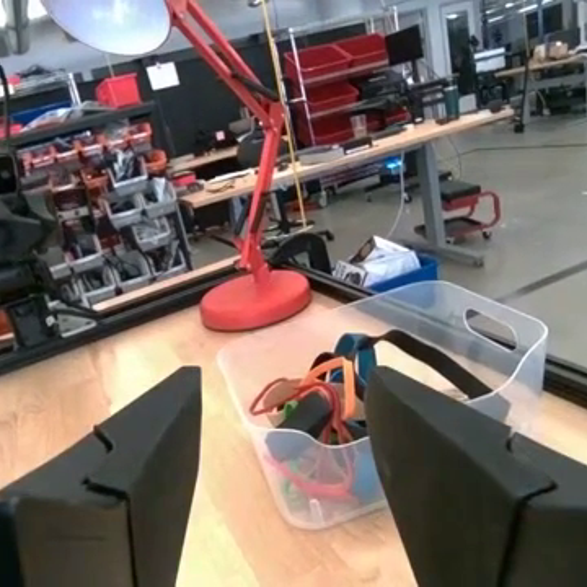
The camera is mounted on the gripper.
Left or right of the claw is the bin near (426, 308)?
Right
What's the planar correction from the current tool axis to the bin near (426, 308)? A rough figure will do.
0.16 meters to the right / 0.12 meters down
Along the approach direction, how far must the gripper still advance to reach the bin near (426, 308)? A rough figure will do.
0.33 meters
